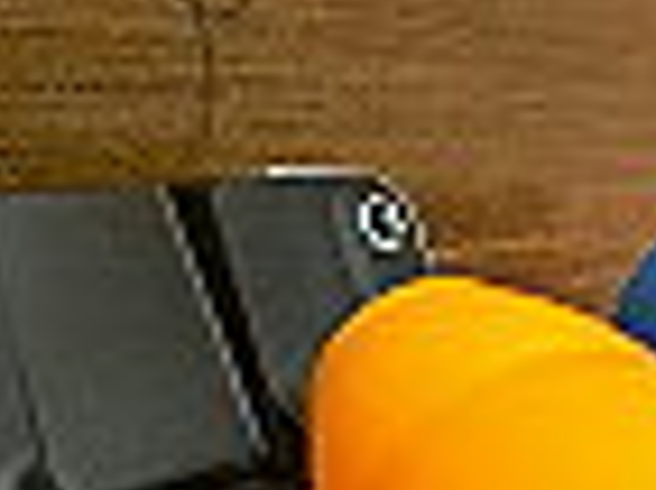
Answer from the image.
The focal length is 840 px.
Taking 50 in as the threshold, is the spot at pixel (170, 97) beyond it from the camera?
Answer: no
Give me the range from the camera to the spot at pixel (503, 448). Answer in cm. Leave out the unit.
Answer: 14.5
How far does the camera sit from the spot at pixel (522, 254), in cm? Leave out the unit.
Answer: 114.6
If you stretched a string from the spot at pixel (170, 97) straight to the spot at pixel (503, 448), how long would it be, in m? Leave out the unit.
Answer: 0.784
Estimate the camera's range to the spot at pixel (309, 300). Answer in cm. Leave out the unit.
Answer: 69.7
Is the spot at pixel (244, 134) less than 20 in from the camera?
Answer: no
